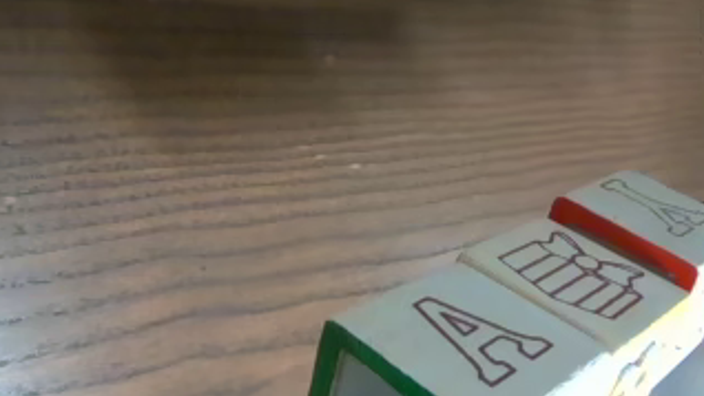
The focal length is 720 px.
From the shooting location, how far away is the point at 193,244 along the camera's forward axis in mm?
171

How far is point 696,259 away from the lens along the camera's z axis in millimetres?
118

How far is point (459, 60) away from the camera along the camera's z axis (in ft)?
0.730

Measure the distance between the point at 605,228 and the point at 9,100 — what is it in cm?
11.3

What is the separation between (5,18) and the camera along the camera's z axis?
0.133m

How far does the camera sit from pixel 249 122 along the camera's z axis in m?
0.175

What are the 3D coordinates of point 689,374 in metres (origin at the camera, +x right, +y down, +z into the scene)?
(0.205, 0.107, 0.433)

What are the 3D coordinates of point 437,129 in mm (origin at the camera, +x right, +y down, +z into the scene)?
(26, -21, 223)

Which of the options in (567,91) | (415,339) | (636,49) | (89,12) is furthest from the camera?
(636,49)

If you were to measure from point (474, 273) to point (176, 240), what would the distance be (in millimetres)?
84

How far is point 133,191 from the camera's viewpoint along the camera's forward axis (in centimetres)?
15.8

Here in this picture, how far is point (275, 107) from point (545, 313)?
98 millimetres

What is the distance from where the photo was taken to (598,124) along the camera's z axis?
290 mm

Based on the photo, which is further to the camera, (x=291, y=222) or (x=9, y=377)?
(x=291, y=222)

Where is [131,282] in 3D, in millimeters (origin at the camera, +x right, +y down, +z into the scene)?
(-50, 19, 162)

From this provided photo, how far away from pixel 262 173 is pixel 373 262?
0.170 feet

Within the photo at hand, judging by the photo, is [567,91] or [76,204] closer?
[76,204]

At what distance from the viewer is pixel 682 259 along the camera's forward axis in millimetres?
118

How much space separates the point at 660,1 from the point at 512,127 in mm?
109

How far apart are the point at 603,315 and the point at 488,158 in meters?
0.143

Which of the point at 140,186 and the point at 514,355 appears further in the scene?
the point at 140,186

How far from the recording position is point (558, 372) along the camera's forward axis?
9.1 centimetres

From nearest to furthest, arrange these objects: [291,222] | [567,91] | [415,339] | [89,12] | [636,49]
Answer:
1. [415,339]
2. [89,12]
3. [291,222]
4. [567,91]
5. [636,49]
